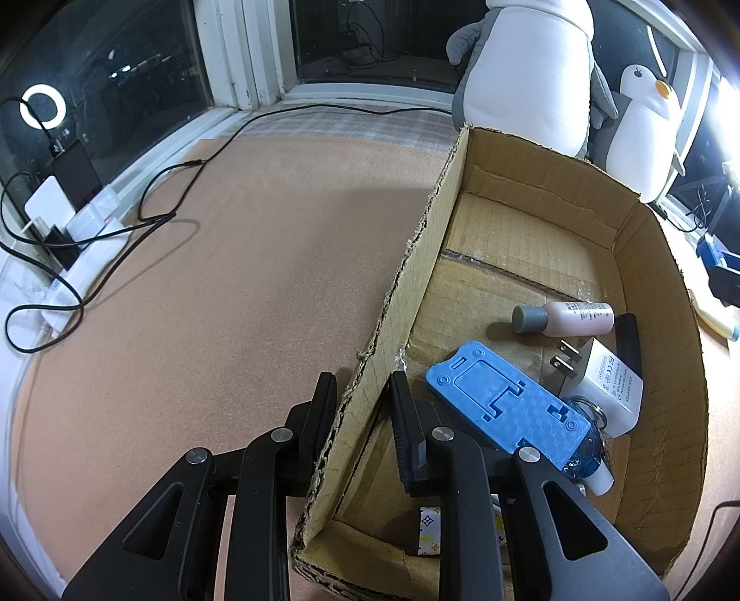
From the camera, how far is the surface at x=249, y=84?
33.6 cm
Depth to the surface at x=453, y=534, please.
4.4 cm
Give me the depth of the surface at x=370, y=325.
15.3 cm
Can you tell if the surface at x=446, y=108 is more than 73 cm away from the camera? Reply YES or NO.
NO
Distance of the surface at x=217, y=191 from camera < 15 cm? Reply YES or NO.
NO
